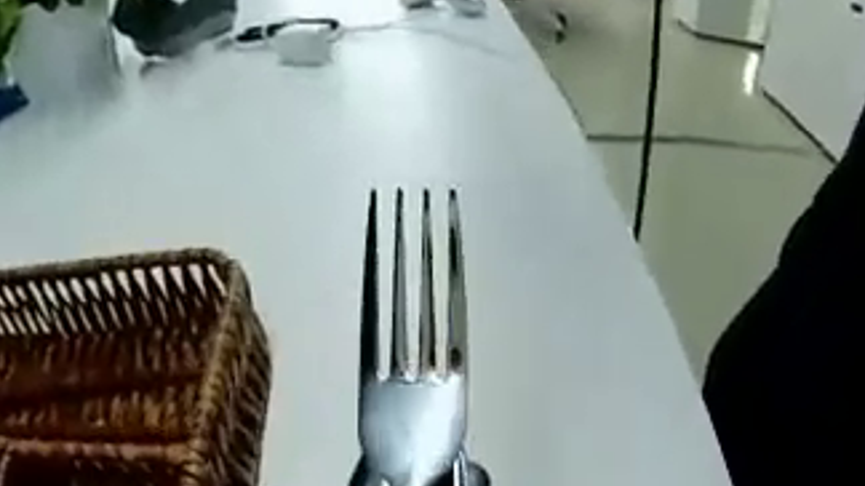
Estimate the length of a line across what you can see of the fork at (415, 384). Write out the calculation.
Physical size: about 2.7 cm
Edges: (361, 384), (465, 384)
Apparent size = 465 - 361 = 104 px
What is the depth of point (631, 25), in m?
2.812
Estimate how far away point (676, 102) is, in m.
2.097
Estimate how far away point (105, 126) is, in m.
0.465
